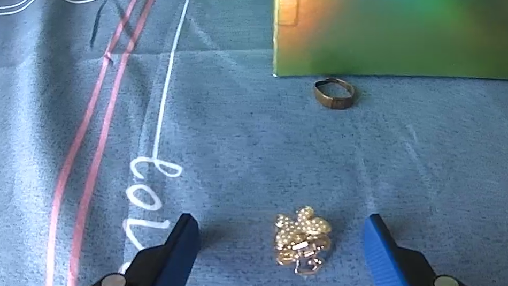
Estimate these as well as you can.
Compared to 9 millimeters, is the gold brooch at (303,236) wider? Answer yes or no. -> Yes.
